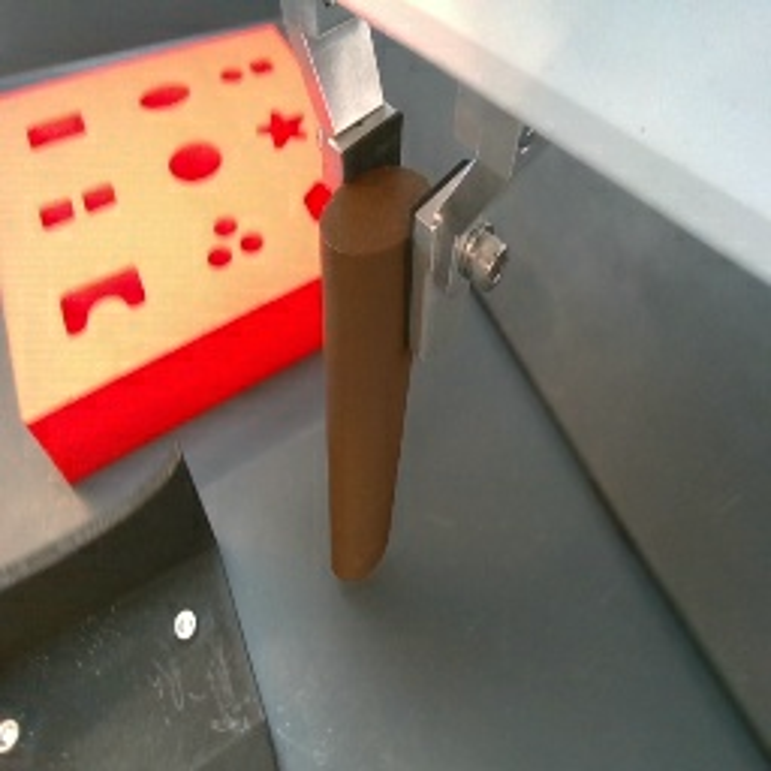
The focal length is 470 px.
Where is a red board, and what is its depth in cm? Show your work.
Position in the image: (158, 233)
Endpoints: (118, 68), (202, 407)
Size in pixels = sqrt((202 - 118)^2 + (407 - 68)^2) = 349 px
Physical size: about 22.8 cm
Distance from the camera = focal length * physical size / size in pixels = 470 * 22.8 / 349 = 30.7 cm
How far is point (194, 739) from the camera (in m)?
0.205
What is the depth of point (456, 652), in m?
0.237
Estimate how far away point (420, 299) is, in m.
0.127
